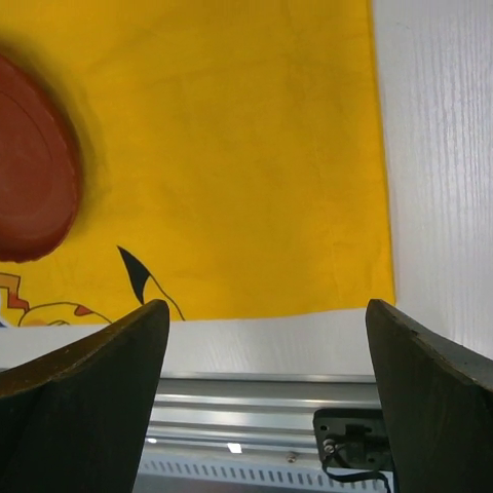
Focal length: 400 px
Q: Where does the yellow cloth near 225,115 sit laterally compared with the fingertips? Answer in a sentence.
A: Centering the tool tip on the yellow cloth near 225,115 calls for a sideways translation of 1.2 in to the left.
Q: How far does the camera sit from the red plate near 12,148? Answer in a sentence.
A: The red plate near 12,148 lies at roughly 12.2 in from the camera.
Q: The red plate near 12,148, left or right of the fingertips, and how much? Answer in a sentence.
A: The left/right gap between the gripper fingers and the red plate near 12,148 measures 7.9 in to the left.
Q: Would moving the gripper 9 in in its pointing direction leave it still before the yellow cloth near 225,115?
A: No.
